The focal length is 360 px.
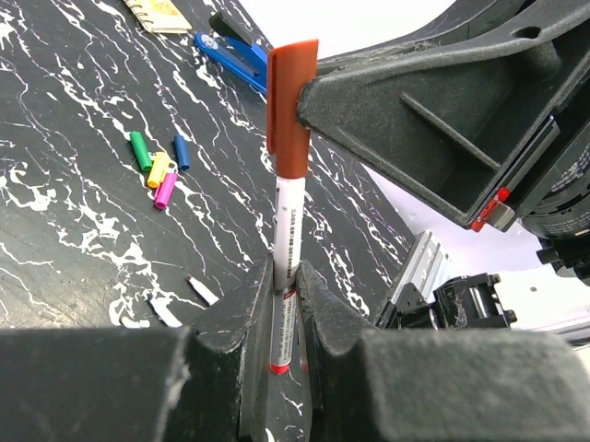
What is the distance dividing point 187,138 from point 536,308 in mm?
442

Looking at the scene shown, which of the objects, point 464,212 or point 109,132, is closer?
point 464,212

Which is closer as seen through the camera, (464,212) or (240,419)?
(240,419)

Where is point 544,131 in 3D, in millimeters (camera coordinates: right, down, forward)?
(93, -33, 129)

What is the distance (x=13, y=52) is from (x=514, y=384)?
0.445 meters

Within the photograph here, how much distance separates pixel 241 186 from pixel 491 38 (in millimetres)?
355

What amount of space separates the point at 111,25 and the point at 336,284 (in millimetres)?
429

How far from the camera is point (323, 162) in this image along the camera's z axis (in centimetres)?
60.8

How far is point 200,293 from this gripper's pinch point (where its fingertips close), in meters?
0.211

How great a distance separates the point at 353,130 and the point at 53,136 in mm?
314

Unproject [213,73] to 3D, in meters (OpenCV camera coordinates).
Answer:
(-0.109, -0.219, 0.524)

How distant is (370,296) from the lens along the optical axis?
516 mm

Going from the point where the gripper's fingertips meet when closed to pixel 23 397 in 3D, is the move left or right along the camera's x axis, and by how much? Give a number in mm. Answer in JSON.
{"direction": "left", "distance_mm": 21}

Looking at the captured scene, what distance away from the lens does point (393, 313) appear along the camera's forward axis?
1.723ft

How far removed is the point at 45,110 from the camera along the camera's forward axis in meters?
0.327

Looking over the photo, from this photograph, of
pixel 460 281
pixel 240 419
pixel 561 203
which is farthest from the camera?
pixel 460 281

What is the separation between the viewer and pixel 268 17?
2.367 feet

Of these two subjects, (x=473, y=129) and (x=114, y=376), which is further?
(x=473, y=129)

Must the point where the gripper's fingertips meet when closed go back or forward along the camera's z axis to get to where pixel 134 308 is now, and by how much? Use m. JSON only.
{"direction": "forward", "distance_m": 0.147}

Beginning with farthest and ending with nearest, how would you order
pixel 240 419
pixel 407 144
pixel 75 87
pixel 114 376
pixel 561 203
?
pixel 75 87 → pixel 561 203 → pixel 407 144 → pixel 240 419 → pixel 114 376

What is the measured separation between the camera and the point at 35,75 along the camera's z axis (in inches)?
13.28

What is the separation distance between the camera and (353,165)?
67.7 centimetres

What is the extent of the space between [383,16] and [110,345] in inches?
28.49

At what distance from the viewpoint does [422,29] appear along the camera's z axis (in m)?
0.143

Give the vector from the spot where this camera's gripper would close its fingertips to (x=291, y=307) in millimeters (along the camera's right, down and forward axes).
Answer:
(3, 16, 2)

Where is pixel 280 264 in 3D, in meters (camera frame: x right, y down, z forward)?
(-0.003, 0.016, 0.137)

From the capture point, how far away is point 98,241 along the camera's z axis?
0.303 meters
